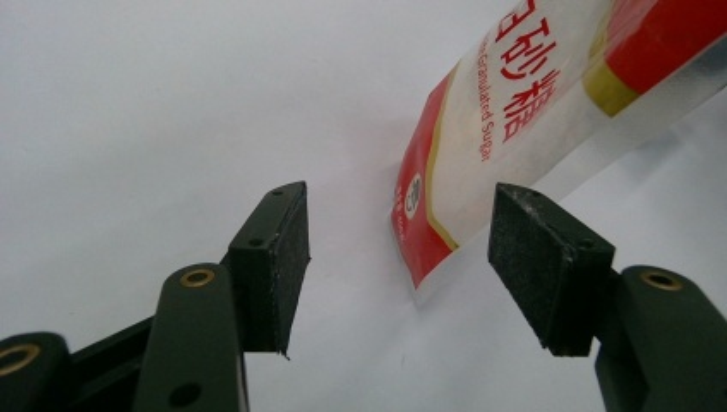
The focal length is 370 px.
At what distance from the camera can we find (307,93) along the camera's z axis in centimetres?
23.9

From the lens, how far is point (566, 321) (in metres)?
0.075

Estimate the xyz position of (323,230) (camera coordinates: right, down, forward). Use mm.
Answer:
(-21, 13, 198)

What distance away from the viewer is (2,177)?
0.568 feet

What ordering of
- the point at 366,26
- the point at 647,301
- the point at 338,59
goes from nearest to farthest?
the point at 647,301 < the point at 338,59 < the point at 366,26

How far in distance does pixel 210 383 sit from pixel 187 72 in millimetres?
221

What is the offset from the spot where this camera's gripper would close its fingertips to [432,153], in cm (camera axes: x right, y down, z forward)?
(2.0, -2.5, 4.8)

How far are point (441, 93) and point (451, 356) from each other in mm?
128

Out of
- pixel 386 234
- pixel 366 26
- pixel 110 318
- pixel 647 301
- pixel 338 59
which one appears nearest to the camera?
pixel 647 301

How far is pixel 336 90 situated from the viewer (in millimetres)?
247

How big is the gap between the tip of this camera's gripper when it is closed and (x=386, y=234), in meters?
0.096

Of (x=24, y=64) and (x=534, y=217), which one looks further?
(x=24, y=64)

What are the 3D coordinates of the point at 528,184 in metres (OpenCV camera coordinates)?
(0.041, -0.005, 0.091)

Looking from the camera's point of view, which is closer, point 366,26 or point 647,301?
point 647,301

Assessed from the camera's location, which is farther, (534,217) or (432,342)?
(432,342)

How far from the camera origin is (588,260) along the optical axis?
70 millimetres

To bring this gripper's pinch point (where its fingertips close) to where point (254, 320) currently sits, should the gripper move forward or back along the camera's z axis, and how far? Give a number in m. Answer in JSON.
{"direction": "back", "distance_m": 0.035}

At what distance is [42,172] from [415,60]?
23.8 centimetres

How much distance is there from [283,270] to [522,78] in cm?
10.7

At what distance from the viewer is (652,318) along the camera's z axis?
0.196ft

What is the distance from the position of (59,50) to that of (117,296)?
15.2cm

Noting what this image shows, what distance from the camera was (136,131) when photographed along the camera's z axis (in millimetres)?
199

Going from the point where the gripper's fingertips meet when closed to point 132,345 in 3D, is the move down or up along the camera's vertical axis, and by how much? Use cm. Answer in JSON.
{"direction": "down", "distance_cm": 2.3}

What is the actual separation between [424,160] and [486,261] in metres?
0.083

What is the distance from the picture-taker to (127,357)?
6.5cm

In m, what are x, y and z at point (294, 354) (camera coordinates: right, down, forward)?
(-0.031, 0.067, 0.167)

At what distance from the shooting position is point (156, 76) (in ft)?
0.715
